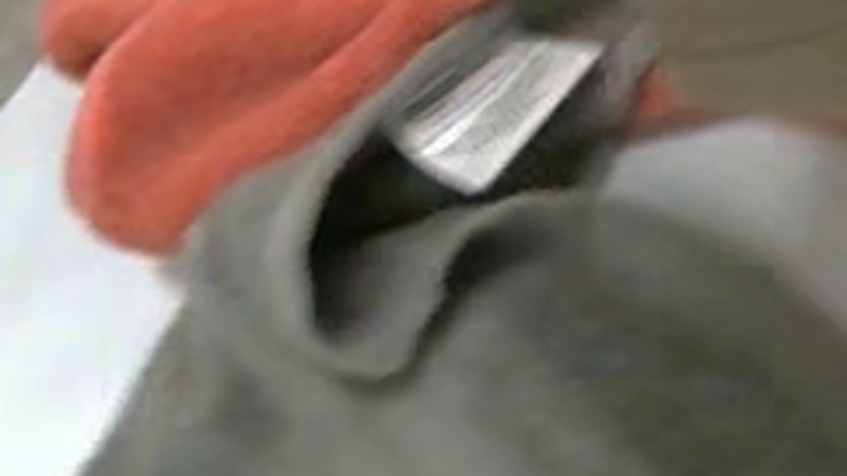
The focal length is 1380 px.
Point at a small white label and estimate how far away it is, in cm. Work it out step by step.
Position in the image: (467, 131)
Edges: (426, 169), (558, 38)
Size in the image = sqrt((558 - 426)**2 + (169 - 38)**2) = 186 px
Real size ~ 4.8 cm
Depth = focal length * real size / size in the image = 1380 * 4.8 / 186 = 35.6 cm
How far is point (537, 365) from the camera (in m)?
0.304
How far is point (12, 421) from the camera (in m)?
0.483
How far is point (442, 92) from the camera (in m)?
0.353
